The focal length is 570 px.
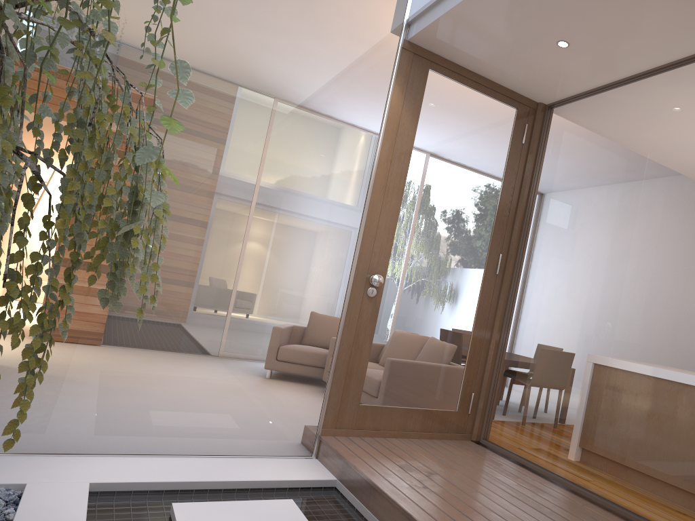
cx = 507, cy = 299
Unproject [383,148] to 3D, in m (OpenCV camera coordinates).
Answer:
(-0.78, -0.92, 3.50)

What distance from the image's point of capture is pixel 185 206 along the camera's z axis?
2.93m

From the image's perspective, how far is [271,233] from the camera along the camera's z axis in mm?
3174

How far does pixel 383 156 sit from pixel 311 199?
20.4 inches

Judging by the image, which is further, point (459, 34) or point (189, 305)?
point (459, 34)

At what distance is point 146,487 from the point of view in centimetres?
259

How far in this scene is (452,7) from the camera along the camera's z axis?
3.06 metres

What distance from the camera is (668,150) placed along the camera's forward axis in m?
3.13

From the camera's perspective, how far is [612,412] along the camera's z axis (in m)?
3.10

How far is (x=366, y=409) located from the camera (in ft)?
11.7

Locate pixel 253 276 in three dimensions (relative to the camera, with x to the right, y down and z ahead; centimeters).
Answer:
(-140, -12, 314)

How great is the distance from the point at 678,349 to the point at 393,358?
178cm

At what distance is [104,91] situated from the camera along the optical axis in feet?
4.03

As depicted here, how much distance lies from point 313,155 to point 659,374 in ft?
7.50

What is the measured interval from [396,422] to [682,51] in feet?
9.04

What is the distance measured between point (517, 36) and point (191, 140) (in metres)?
1.82

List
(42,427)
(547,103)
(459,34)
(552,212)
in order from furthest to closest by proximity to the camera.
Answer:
1. (547,103)
2. (552,212)
3. (459,34)
4. (42,427)

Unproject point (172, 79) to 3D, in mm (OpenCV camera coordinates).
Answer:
(-1698, -1101, 2853)

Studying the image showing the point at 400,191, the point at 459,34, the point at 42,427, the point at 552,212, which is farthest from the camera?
the point at 552,212

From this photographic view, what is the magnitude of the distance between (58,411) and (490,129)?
2.88m

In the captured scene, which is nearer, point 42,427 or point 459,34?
point 42,427

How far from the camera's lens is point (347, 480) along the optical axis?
2.99 meters

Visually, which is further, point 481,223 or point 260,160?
point 481,223
